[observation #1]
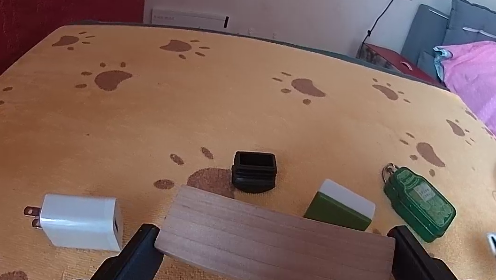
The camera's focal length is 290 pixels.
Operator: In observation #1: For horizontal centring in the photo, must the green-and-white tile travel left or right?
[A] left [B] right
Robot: A
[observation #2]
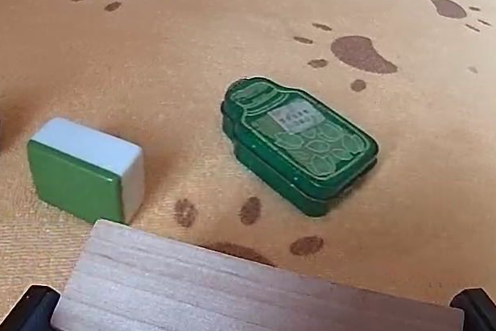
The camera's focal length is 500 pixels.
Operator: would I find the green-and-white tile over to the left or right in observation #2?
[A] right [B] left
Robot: B
